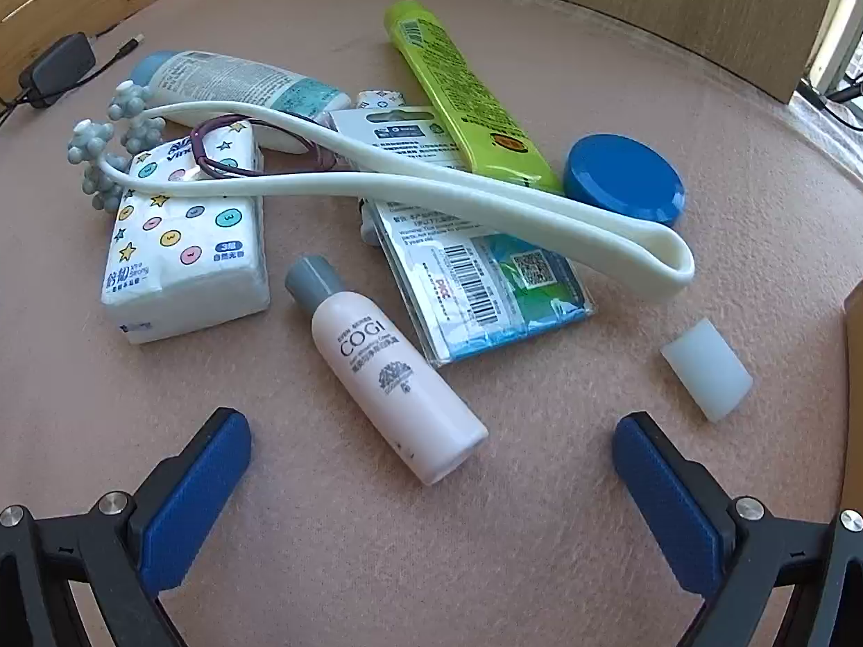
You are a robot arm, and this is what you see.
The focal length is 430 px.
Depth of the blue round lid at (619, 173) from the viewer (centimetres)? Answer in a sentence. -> The range from the camera to the blue round lid at (619, 173) is 14.5 centimetres.
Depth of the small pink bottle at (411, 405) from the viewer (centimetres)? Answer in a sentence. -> The range from the camera to the small pink bottle at (411, 405) is 9.5 centimetres.
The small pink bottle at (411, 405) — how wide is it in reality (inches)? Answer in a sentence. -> A grasp on the small pink bottle at (411, 405) requires a jaw opening of about 0.8 inches.
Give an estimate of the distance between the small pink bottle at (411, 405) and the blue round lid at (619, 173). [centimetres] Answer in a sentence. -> The Euclidean distance from the small pink bottle at (411, 405) to the blue round lid at (619, 173) measures 11.4 centimetres.
